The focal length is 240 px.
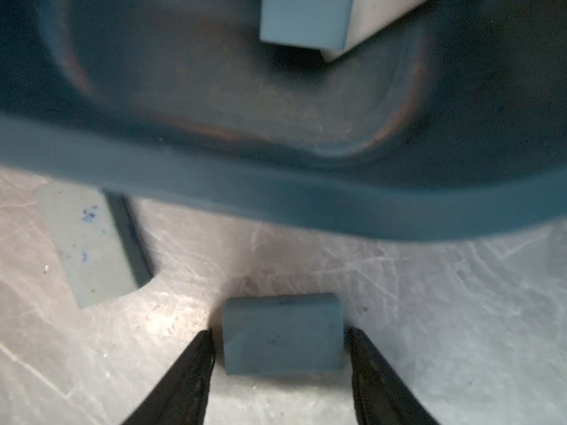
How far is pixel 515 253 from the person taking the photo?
9.6 centimetres

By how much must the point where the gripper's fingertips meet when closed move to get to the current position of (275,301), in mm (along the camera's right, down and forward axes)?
(-3, -17, -4)

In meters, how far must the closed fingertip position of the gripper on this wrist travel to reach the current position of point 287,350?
0.007

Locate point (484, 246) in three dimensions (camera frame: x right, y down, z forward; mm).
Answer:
(79, 13, 95)

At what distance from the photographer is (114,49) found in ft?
0.27

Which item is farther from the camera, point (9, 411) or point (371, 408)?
point (9, 411)

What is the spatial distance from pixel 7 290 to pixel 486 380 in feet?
0.66

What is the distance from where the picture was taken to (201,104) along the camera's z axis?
0.09 meters

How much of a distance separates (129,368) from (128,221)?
2.29 inches

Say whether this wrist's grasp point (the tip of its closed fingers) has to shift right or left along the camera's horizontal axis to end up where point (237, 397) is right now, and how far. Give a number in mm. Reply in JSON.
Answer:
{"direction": "left", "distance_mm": 19}

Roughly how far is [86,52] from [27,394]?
132 mm

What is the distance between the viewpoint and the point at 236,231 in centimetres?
9.5

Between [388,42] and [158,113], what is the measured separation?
0.09 meters

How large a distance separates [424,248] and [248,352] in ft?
0.26

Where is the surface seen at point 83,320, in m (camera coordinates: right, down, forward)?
(-0.083, 0.041, 0.098)

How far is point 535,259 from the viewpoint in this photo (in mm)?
96

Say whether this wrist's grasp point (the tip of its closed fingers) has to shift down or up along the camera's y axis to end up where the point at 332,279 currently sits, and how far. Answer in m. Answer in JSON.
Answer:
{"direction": "up", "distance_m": 0.024}

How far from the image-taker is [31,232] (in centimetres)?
9.5

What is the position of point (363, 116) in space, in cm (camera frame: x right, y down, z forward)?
(2.8, -3.2, 8.4)

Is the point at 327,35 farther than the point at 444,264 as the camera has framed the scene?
No

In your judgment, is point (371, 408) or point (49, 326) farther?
point (49, 326)

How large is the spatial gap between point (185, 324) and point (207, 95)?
0.08 meters

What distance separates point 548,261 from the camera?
0.314ft

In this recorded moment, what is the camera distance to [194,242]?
0.10 metres

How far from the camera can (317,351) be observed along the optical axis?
3.52 inches
